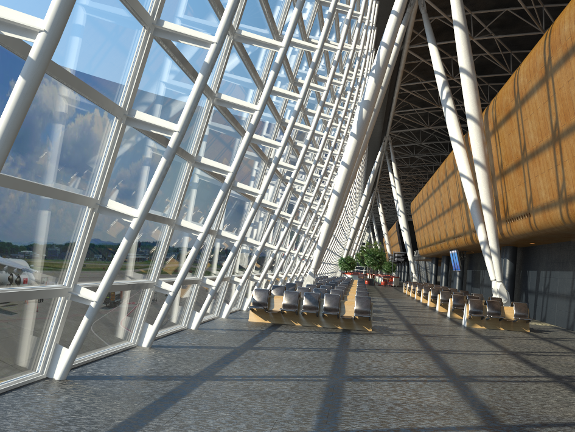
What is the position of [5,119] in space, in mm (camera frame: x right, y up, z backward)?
(-1933, 653, -3791)

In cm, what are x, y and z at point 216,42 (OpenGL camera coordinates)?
(-83, 201, -651)

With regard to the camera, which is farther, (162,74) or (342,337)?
(342,337)

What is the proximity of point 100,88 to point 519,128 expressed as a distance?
14332 mm

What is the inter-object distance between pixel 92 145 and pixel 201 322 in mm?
7522

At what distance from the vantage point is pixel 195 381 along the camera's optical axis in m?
6.78

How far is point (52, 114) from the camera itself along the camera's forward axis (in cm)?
539

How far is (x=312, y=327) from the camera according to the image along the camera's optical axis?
1358 centimetres

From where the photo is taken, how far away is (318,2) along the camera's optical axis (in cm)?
1492

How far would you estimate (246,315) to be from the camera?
51.1 feet

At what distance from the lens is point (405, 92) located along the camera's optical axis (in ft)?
155

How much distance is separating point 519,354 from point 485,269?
20618mm

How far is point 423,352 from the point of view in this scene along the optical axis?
1052 centimetres

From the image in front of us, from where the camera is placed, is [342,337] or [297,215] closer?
[342,337]

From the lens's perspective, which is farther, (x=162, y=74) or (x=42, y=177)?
(x=162, y=74)

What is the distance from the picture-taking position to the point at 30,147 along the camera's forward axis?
520cm

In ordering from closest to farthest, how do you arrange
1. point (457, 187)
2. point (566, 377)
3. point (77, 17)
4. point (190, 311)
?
1. point (77, 17)
2. point (566, 377)
3. point (190, 311)
4. point (457, 187)

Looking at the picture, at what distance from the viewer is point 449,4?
32.0 metres

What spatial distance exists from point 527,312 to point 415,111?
39411 mm

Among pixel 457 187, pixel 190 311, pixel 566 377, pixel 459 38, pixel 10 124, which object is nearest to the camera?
pixel 10 124

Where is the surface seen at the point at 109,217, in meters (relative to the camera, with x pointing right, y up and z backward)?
(-2.33, -0.03, -7.09)

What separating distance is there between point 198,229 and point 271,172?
10.2ft

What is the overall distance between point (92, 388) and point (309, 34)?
11485mm
